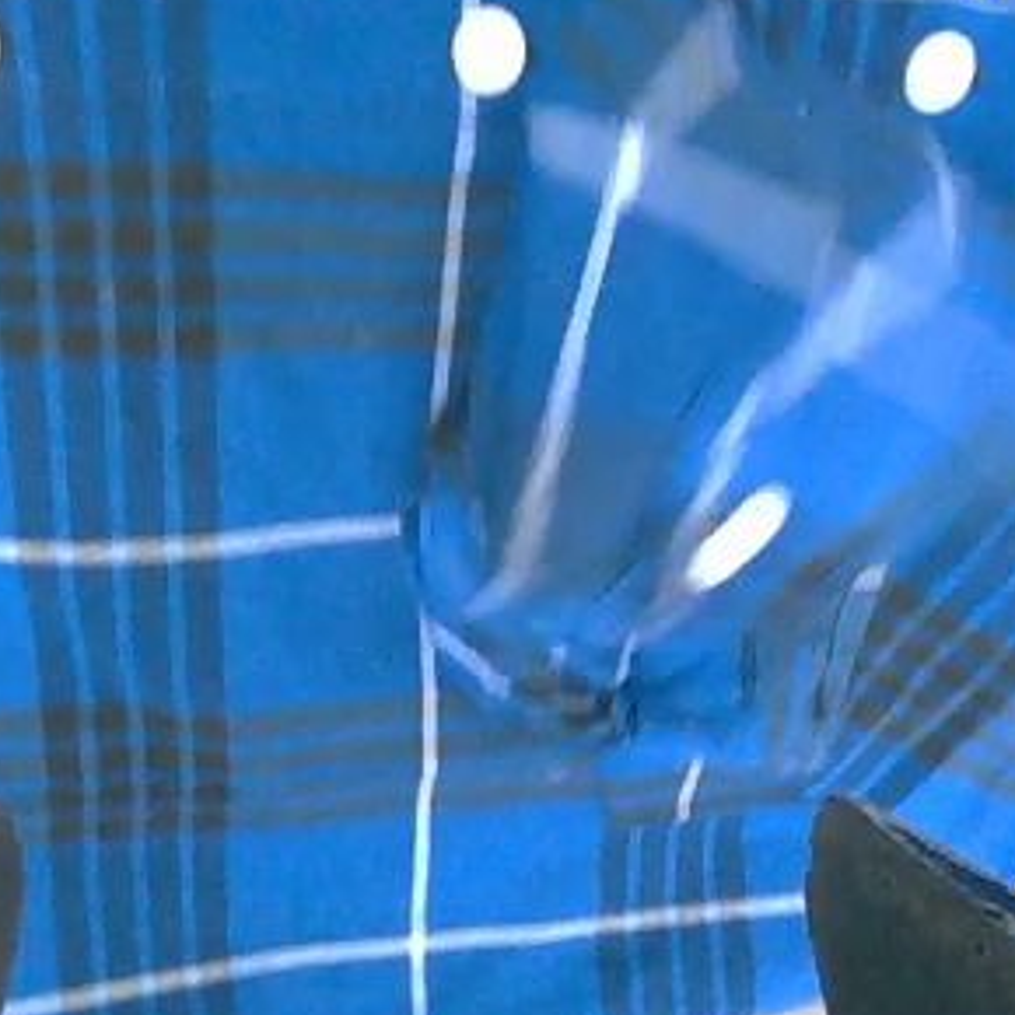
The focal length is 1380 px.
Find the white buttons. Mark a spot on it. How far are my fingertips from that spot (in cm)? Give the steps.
Where the fingertips would meet: at (413, 817), depth ≈ 14.9 cm
White buttons: at (488, 47), depth ≈ 23.2 cm
Ahead = object depth - fingertip depth = 23.2 - 14.9 = 8.3 cm
Right of the fingertips ≈ 1.1 cm
Down from the fingertips ≈ -11.9 cm
Total distance = √(ahead² + right² + down²) = √(8.3² + 1.1² + (-11.9)²) = 14.6 cm
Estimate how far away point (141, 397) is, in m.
0.248
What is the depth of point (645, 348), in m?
0.249
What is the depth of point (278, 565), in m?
0.271
